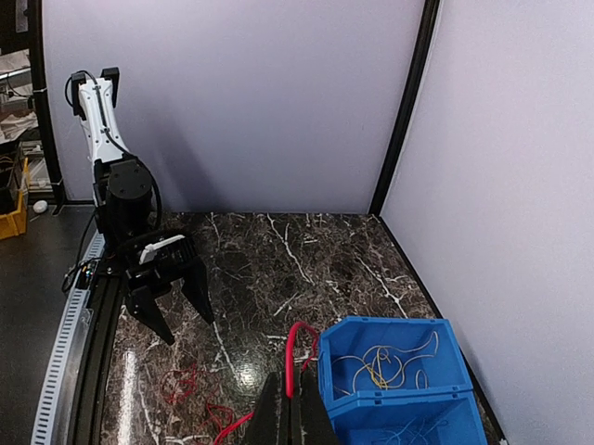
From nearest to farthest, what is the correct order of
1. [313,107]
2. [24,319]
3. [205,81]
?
[24,319], [205,81], [313,107]

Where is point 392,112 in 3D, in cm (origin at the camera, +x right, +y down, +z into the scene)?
(30.5, -32.6, 86.4)

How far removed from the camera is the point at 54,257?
0.64 m

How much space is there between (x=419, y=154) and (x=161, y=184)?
0.73 meters

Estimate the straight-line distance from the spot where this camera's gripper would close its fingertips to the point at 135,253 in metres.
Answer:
0.34

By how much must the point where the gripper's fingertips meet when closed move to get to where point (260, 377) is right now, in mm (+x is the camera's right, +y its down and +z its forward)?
(-49, 220, 421)

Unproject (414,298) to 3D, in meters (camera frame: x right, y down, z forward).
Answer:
(0.307, 0.184, 0.720)

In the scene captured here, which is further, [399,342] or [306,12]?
[306,12]

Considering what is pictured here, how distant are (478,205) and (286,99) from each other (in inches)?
21.12

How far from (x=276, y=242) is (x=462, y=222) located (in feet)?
1.53

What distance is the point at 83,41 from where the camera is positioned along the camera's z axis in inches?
23.01

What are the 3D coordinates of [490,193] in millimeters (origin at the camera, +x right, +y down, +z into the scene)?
(419, -62, 567)

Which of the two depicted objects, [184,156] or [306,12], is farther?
[184,156]

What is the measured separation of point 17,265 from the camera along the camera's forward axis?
58.9 cm

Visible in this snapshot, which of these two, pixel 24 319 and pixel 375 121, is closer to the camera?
pixel 24 319

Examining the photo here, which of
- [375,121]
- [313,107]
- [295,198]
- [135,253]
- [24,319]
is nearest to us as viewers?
[135,253]

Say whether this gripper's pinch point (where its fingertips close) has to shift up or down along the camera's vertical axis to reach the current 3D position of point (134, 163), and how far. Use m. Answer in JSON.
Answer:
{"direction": "up", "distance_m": 0.128}

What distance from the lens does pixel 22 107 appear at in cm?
70.2

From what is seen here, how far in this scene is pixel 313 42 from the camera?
0.71 meters

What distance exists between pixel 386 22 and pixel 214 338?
857 mm

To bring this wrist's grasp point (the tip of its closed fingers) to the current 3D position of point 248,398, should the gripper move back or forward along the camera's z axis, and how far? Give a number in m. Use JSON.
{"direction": "forward", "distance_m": 0.386}

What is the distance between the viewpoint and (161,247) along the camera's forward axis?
1.040 feet

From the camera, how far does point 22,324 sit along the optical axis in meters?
0.48

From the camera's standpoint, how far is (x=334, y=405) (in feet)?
1.36

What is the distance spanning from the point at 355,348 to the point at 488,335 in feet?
0.96

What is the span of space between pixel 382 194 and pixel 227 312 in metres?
0.64

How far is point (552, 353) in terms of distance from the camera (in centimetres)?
38.6
